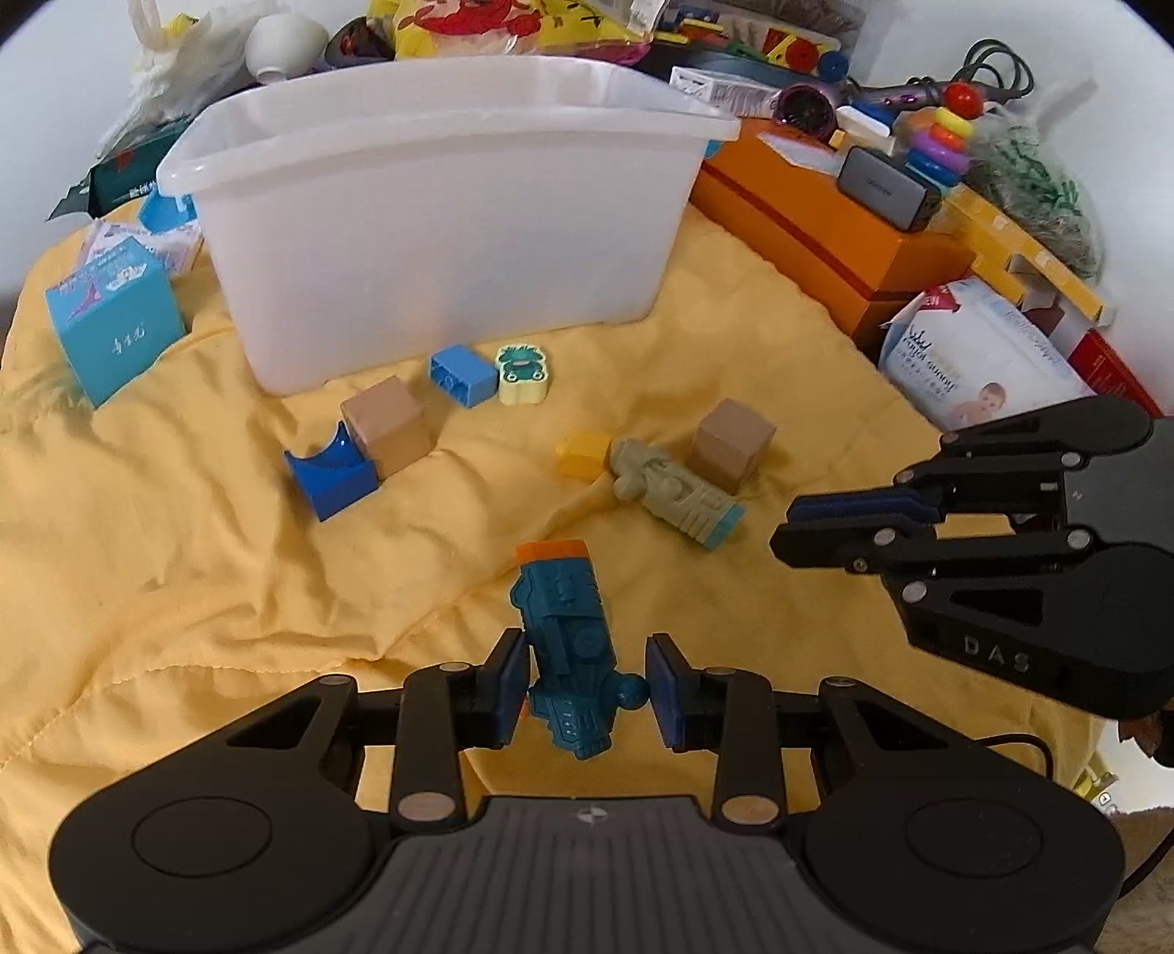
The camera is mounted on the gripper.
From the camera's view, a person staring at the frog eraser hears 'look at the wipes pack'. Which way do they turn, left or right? right
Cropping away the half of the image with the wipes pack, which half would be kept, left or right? left
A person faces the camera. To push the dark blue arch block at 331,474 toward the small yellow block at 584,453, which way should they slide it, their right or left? left
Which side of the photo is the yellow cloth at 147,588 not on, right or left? right
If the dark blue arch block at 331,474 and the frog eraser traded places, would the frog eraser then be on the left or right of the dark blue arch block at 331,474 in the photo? left
